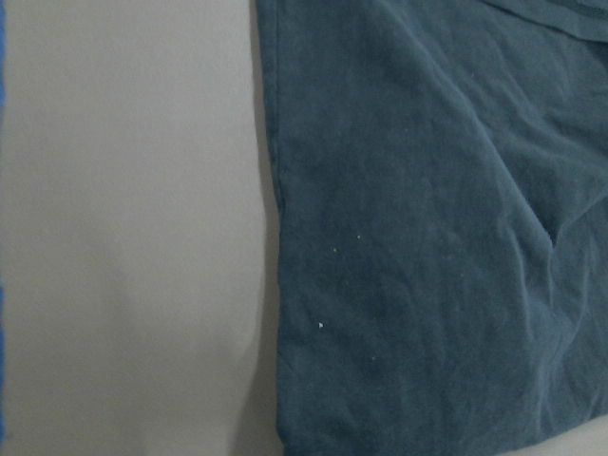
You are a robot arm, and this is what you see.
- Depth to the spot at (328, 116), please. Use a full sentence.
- The distance between the lens and the spot at (328, 116) is 211 millimeters.
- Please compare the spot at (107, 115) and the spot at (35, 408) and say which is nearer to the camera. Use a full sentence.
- Depth-wise, of the spot at (107, 115) and the spot at (35, 408), the nearer is the spot at (35, 408).
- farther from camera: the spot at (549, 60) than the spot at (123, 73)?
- yes
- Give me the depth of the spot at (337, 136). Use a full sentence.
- The camera is separated from the spot at (337, 136) by 211 millimeters.
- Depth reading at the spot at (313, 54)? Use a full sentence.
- The camera sees the spot at (313, 54) at a depth of 215 millimeters.
